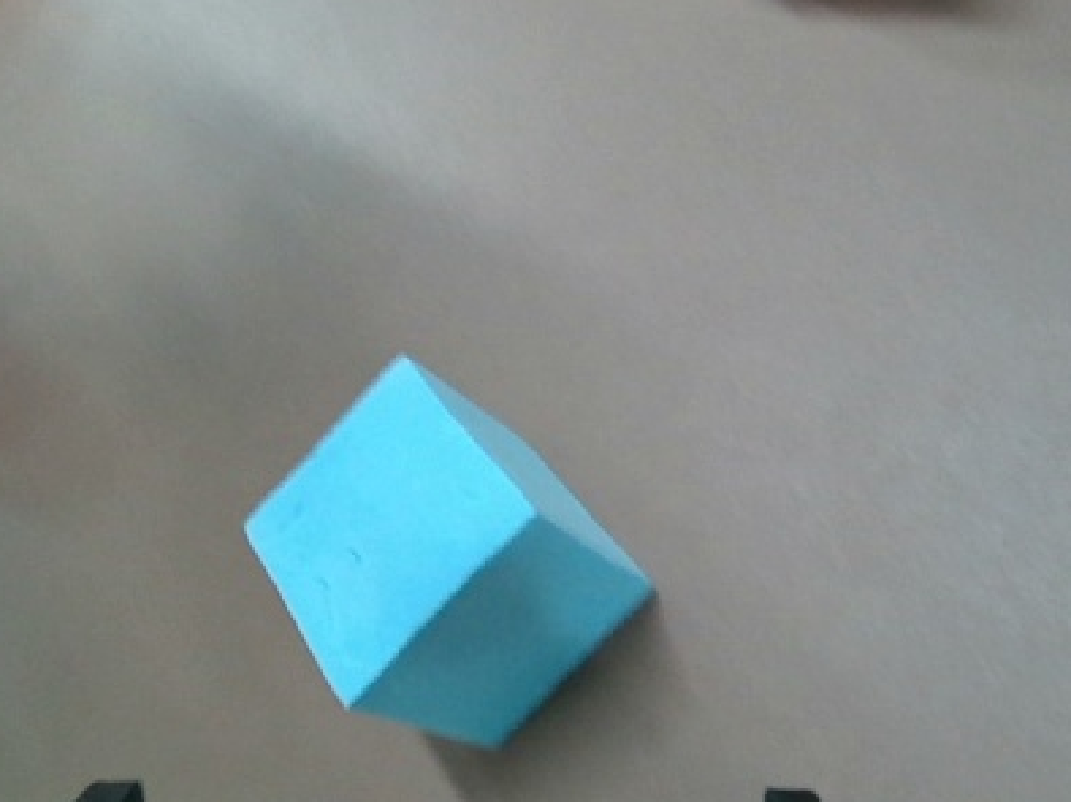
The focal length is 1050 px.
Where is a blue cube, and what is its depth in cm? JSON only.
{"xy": [446, 575], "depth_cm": 21.7}
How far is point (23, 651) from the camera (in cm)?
37.2
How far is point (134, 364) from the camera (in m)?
0.407
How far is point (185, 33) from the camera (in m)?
0.490
